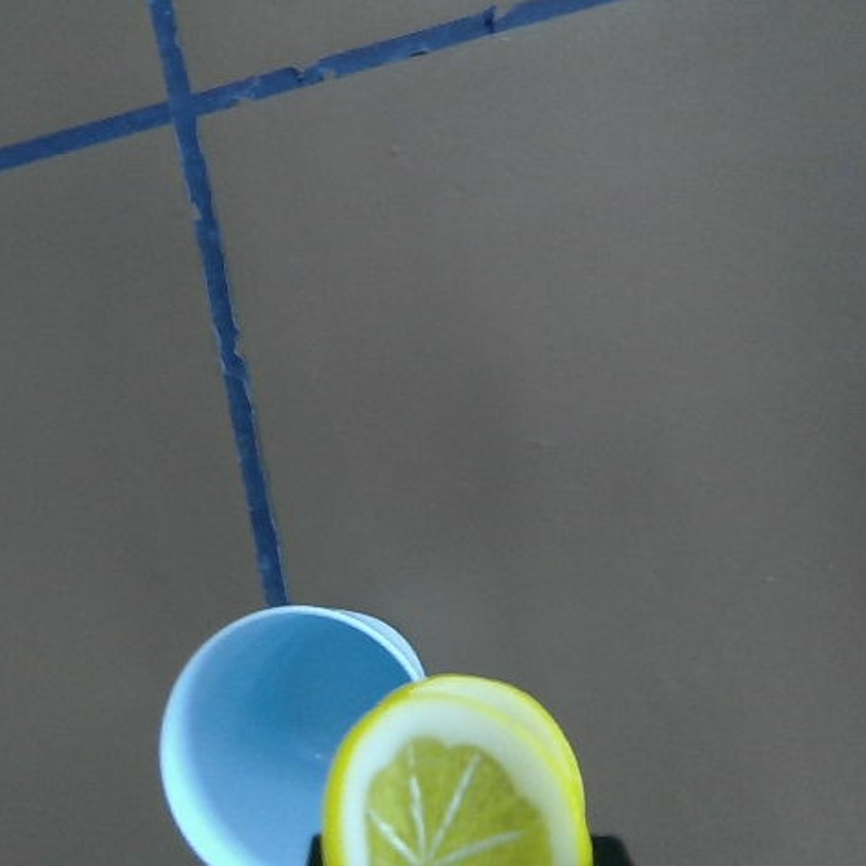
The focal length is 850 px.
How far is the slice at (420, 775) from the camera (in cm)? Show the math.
True size ≈ 3.7 cm
Edge pixels: (331, 775), (567, 775)
Apparent size = 567 - 331 = 236 px
Depth = focal length · true size / apparent size = 850 · 3.7 / 236 = 13.3 cm
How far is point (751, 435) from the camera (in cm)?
30.4
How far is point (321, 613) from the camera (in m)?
0.24
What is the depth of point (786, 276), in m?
0.31
